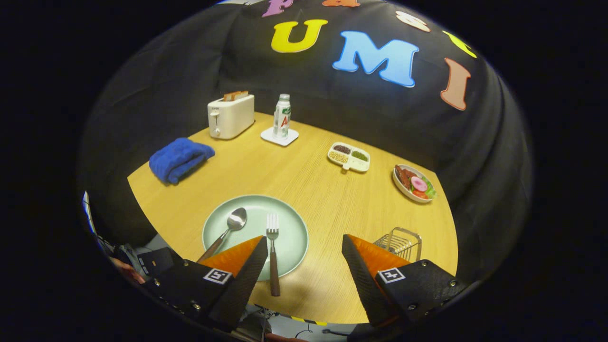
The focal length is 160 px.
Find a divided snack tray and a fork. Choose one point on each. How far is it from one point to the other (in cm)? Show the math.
Divided snack tray: pixel (349, 156), depth ≈ 53.0 cm
Fork: pixel (272, 251), depth ≈ 22.9 cm
Offset across the image ≈ 30.7 cm
Depth offset = 53.0 - 22.9 = 30.1 cm
Distance = sqrt(offset across the image^2 + depth offset^2) = sqrt(30.7^2 + 30.1^2) = 43.0 cm
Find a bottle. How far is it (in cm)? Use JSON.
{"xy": [282, 117], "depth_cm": 53.9}
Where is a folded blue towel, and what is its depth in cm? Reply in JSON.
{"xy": [179, 159], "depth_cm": 33.1}
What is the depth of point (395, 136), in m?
0.599
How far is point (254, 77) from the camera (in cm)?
68.9
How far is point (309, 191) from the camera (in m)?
0.382
